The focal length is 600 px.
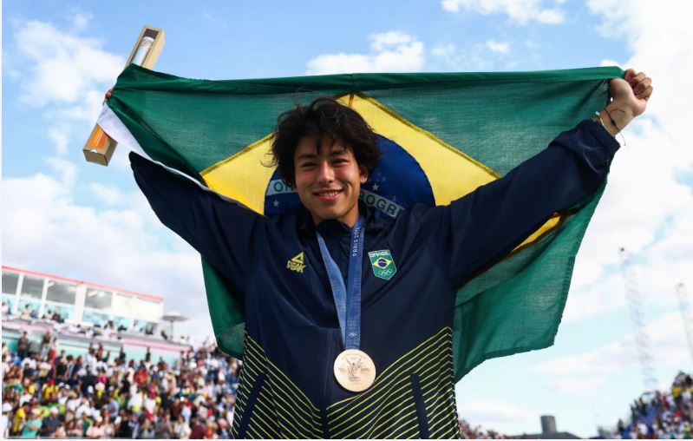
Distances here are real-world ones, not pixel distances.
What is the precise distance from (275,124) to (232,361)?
24.4 metres

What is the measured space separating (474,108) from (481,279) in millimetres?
1065

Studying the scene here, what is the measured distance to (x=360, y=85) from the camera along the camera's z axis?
377cm

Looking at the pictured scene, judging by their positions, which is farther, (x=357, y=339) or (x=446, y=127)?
(x=446, y=127)

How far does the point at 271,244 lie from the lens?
3.13 m

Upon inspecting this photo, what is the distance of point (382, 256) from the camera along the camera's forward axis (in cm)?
291

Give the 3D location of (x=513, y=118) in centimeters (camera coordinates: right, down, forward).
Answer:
(103, -63, 369)

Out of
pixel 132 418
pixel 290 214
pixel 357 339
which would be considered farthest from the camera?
pixel 132 418

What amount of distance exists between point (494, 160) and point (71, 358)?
19679 mm

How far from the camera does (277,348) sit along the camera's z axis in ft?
9.02

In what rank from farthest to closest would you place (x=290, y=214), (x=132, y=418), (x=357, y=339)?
1. (x=132, y=418)
2. (x=290, y=214)
3. (x=357, y=339)

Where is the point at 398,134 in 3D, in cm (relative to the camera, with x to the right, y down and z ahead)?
(33, -53, 376)

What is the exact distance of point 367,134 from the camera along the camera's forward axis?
3.30 m

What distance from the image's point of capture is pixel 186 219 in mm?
3391

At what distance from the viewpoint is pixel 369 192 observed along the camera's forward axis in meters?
3.66

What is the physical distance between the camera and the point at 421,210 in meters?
3.18

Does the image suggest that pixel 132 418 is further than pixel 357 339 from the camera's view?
Yes

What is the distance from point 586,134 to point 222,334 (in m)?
2.32

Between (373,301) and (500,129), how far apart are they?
5.14ft

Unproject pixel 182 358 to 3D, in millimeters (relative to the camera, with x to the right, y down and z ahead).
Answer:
(-7444, 6243, 27281)

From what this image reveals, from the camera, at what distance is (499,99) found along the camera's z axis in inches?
146

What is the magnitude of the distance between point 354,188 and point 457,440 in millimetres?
1304

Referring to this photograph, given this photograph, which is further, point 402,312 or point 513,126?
point 513,126
